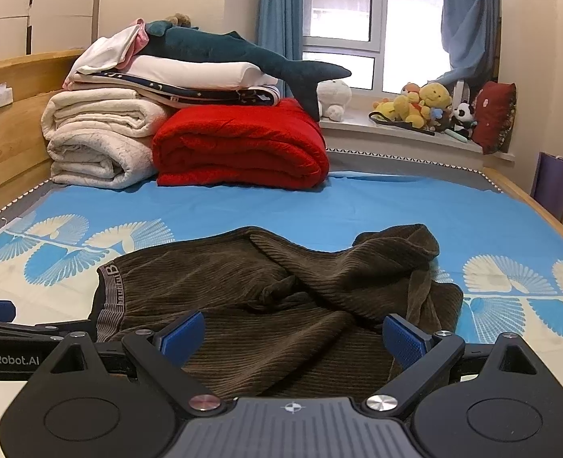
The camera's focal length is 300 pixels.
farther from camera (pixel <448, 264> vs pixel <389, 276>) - Pixel <448, 264>
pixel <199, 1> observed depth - 110 cm
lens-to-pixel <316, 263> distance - 57 cm
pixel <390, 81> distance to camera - 189 cm
